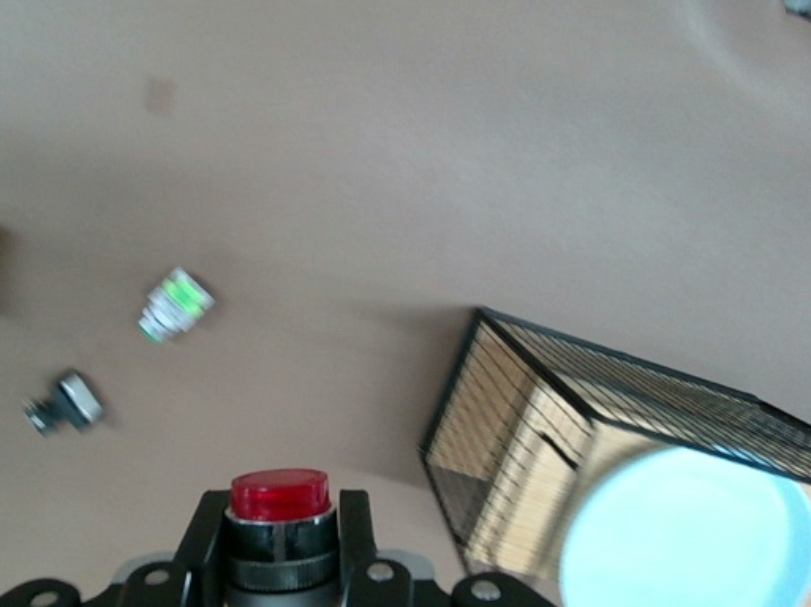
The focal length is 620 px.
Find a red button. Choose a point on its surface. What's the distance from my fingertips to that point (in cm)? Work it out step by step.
Where the fingertips would meet: at (285, 526), depth ≈ 16.4 cm
Red button: at (275, 493), depth ≈ 13.6 cm
Forward = object depth - fingertip depth = 13.6 - 16.4 = -2.8 cm
Right of the fingertips ≈ 0.0 cm
Down from the fingertips ≈ -1.8 cm
Straight-line distance = √(forward² + right² + down²) = √((-2.8)² + 0.0² + (-1.8)²) = 3.3 cm
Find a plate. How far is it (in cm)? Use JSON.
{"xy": [690, 552], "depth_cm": 44.8}
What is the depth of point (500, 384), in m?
0.468
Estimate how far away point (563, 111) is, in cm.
53.2
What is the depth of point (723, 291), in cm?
57.4
